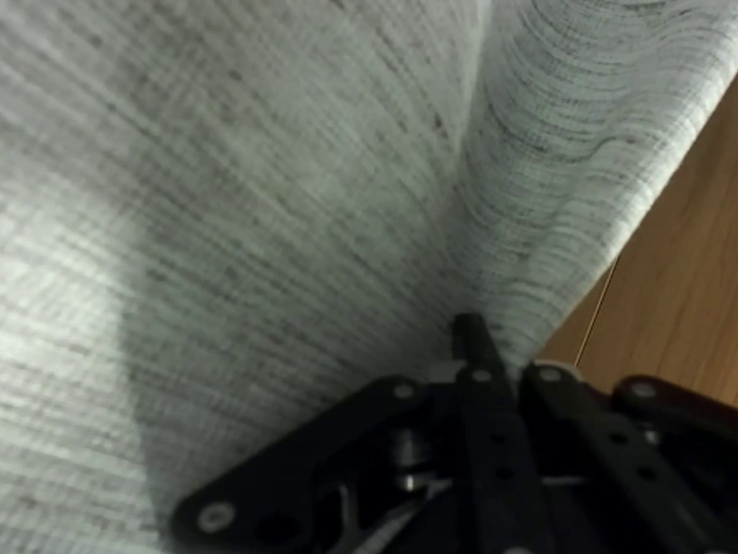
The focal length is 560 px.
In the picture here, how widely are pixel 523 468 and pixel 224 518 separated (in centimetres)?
4.7

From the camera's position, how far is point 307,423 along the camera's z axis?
109 mm

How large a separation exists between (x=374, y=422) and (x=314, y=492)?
0.065 ft

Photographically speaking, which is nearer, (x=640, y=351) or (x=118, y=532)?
(x=118, y=532)

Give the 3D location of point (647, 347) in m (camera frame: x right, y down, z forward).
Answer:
(0.461, 0.117, 0.927)

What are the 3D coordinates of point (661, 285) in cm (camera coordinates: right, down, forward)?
(48.2, 1.5, 92.4)

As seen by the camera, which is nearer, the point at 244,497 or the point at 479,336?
the point at 244,497

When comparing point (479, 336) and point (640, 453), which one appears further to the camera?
point (479, 336)

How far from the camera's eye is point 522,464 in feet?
0.297

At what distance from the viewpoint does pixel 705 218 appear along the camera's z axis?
0.892 metres

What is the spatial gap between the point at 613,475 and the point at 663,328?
93.7cm

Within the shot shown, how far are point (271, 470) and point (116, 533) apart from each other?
3.3 cm

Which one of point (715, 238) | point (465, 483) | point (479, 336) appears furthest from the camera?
point (715, 238)

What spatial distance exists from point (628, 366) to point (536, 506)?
968mm

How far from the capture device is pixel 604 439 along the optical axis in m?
0.096

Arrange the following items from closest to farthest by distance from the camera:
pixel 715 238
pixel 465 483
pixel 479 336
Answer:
pixel 465 483 → pixel 479 336 → pixel 715 238

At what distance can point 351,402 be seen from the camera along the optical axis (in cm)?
11.6

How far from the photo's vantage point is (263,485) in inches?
3.64

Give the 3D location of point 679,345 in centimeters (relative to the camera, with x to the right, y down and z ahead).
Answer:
(49.4, 10.9, 89.2)

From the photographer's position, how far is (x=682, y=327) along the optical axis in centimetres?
89.2

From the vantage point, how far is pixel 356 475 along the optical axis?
107mm

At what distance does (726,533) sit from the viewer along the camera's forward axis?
7.3 cm
